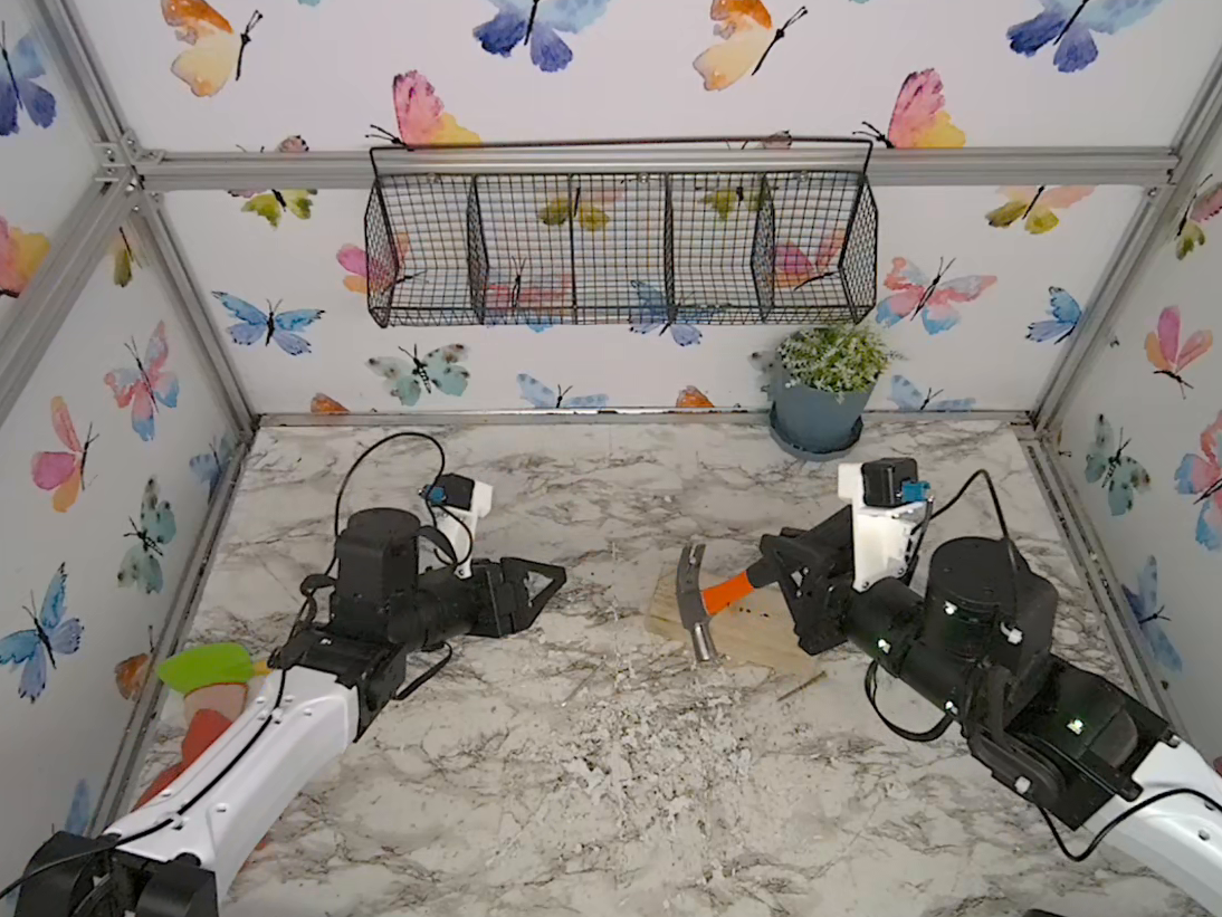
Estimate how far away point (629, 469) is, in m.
1.184
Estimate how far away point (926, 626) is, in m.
0.532
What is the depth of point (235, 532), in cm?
111.2
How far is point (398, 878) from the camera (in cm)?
83.6
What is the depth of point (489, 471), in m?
1.172
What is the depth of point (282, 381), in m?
1.224
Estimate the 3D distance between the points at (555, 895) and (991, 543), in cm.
55.4
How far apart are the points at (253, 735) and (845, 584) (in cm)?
40.3
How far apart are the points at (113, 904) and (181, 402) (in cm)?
80.6
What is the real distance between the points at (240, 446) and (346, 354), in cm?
23.0
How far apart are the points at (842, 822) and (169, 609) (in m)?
0.857
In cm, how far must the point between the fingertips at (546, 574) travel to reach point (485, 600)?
10.6
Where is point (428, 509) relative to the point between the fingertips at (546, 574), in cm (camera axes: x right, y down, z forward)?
-9.7, -6.5, -9.3
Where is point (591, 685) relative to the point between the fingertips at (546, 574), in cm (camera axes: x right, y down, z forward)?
4.2, 14.0, 14.1
